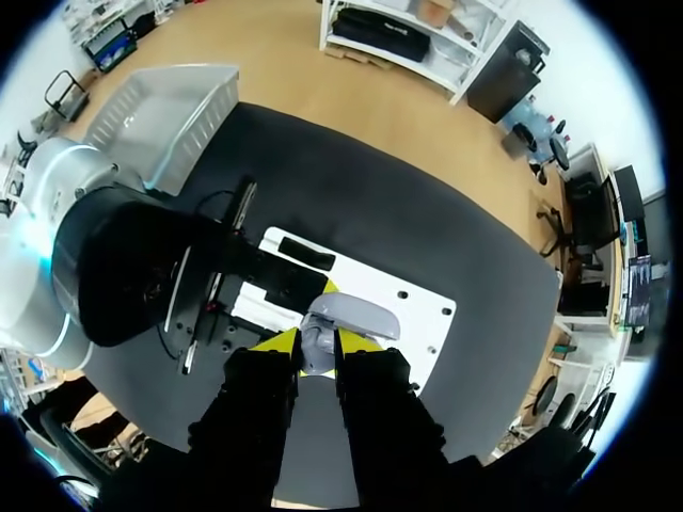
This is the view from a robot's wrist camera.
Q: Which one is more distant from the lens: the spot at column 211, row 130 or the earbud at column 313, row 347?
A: Seen from the camera, of the spot at column 211, row 130 and the earbud at column 313, row 347 the further one is the spot at column 211, row 130.
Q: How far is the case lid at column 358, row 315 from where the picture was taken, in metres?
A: From the lens, the case lid at column 358, row 315 is about 0.102 m away.
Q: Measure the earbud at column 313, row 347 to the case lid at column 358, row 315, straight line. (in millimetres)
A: The earbud at column 313, row 347 and the case lid at column 358, row 315 sit about 27 mm from each other.
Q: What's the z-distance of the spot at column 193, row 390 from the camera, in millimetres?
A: In this image, the depth of the spot at column 193, row 390 is roughly 246 mm.
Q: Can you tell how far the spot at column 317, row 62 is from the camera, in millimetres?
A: Seen from the camera, the spot at column 317, row 62 lies at a depth of 1254 mm.
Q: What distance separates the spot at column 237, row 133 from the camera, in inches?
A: The camera is separated from the spot at column 237, row 133 by 12.4 in.
